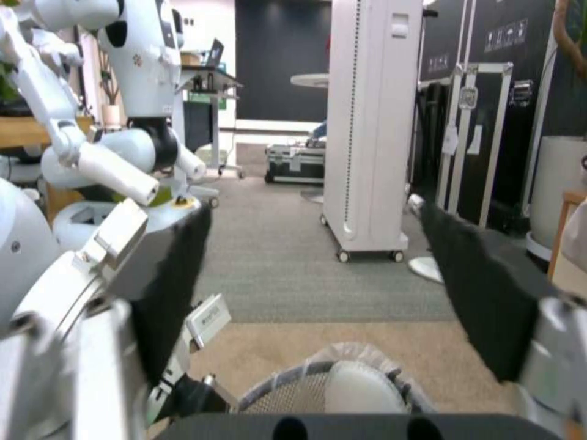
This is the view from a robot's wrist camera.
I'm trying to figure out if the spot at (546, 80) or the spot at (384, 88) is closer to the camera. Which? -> The spot at (384, 88)
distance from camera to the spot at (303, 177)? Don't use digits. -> Ten feet
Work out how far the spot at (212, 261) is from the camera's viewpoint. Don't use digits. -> Five feet
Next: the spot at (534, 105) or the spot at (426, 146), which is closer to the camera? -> The spot at (534, 105)
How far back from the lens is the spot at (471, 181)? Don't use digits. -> Five feet
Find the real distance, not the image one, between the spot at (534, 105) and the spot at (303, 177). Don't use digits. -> Six feet
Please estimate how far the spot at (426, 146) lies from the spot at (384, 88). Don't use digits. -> Four feet
